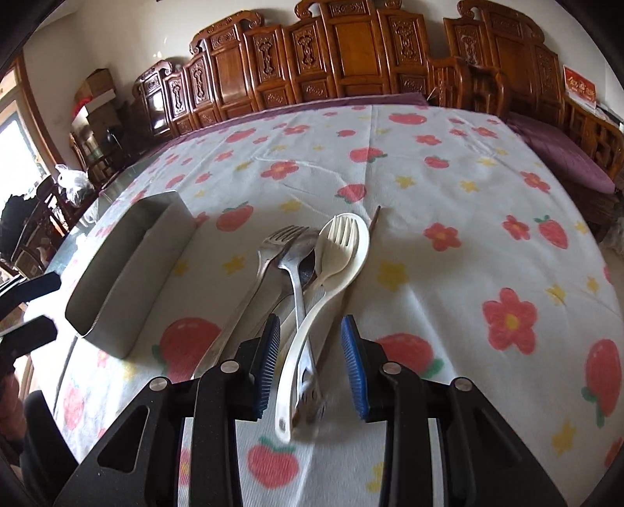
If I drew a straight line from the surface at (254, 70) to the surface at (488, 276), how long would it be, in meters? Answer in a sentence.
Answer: The distance is about 1.399 meters.
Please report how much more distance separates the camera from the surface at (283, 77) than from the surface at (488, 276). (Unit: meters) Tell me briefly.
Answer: 0.805 meters behind.
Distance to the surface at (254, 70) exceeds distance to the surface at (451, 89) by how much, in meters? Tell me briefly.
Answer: Something like 0.458 meters.
